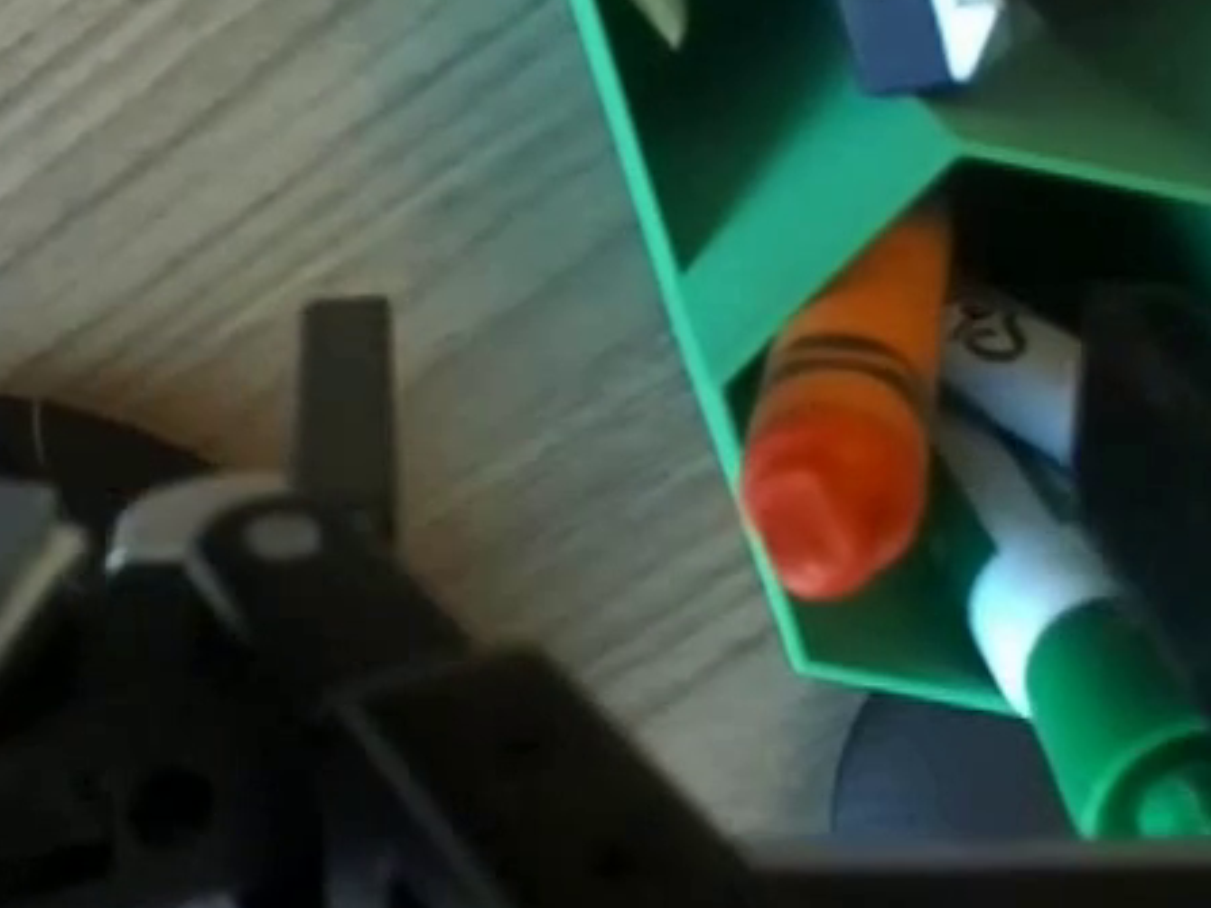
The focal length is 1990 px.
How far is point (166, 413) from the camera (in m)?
0.267
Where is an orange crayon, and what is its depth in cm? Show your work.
Position in the image: (849, 386)
Endpoints: (761, 385), (931, 403)
Size in pixels = sqrt((931 - 761)^2 + (403 - 385)^2) = 171 px
Real size ≈ 1.3 cm
Distance = focal length * real size / size in pixels = 1990 * 1.3 / 171 = 15.1 cm
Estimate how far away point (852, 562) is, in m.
0.150
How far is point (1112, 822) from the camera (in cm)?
14.9
